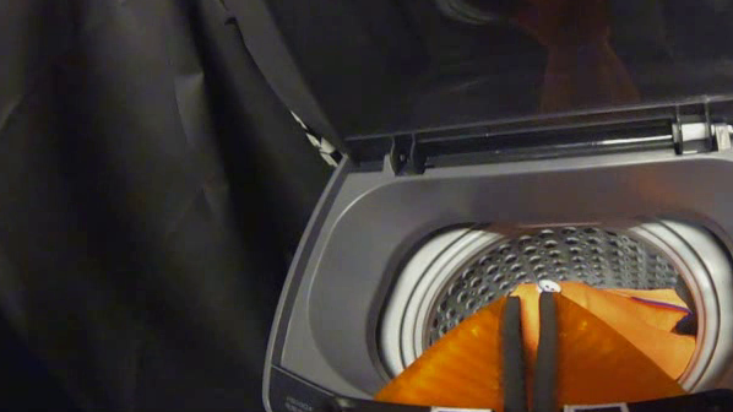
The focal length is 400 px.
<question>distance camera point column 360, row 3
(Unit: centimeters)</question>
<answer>24.7 cm</answer>
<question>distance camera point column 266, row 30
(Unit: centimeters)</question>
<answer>65.6 cm</answer>
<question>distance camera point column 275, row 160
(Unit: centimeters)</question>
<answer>81.5 cm</answer>
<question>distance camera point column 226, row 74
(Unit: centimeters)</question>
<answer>66.5 cm</answer>
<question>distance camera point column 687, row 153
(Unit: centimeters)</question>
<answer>18.3 cm</answer>
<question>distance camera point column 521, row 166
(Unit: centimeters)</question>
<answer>25.8 cm</answer>
